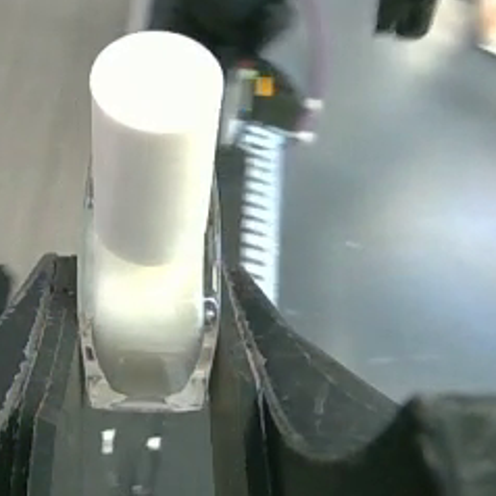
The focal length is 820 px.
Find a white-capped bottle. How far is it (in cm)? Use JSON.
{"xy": [153, 169], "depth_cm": 9.7}
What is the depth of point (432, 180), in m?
0.655
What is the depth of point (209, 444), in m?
0.468
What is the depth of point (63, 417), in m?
0.101
